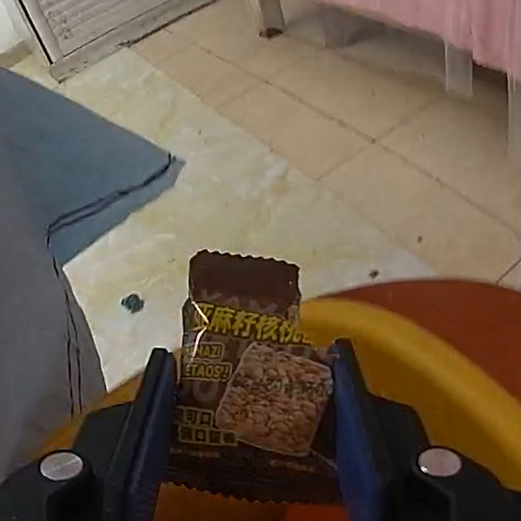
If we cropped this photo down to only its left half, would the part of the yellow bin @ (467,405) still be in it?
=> no
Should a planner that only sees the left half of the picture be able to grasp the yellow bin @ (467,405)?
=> no
